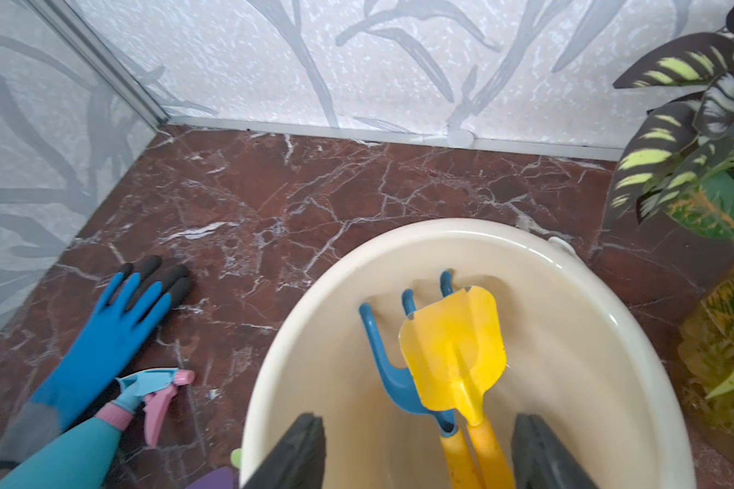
Query: Looking down the gripper's axis, how far ahead of the tips is the shovel at (x=451, y=347)?
Result: About 133 mm
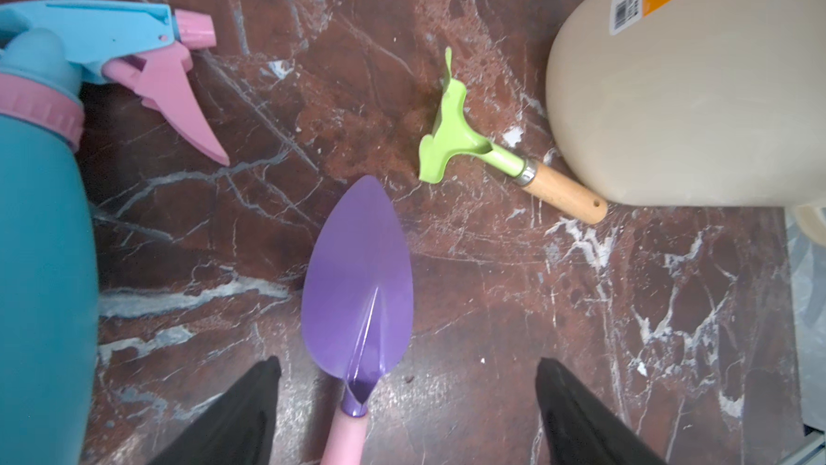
Query: Looking down the gripper's axis, how far ahead of the tips is the trowel at (x=356, y=279)?
Result: About 64 mm
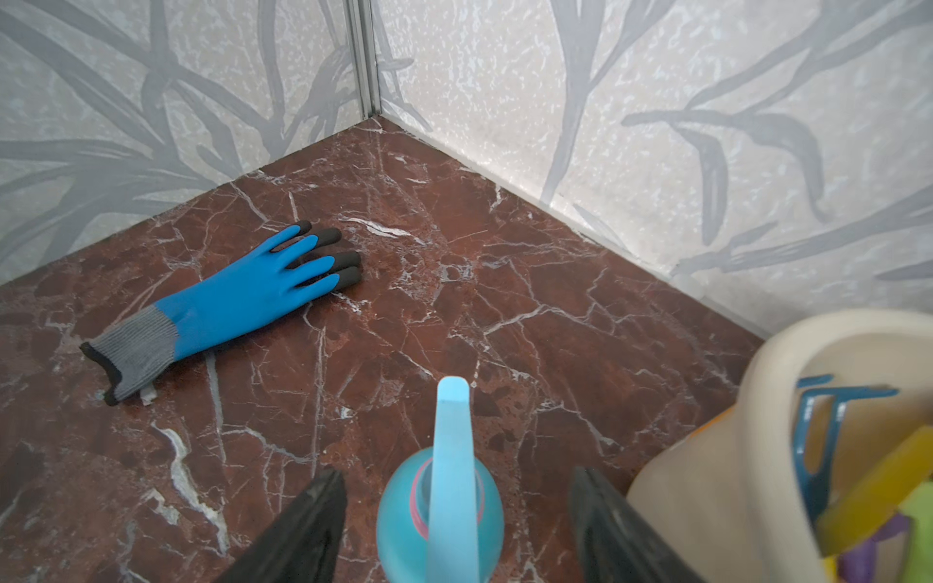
Query: Looking down the gripper's axis, how far ahead of the tips is the blue three-pronged fork at (x=818, y=488)?
Result: About 58 mm
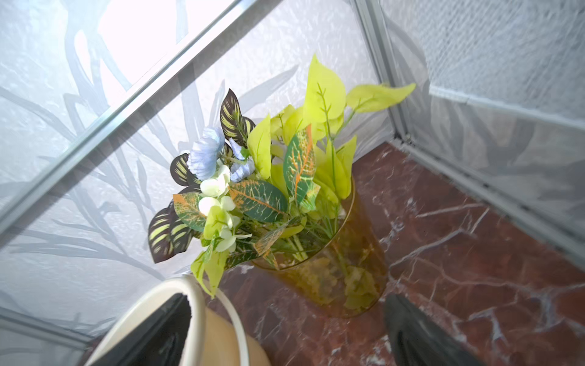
Query: Looking down the gripper's axis, how far ahead of the tips is the plant at (x=268, y=196)?
Result: About 138 mm
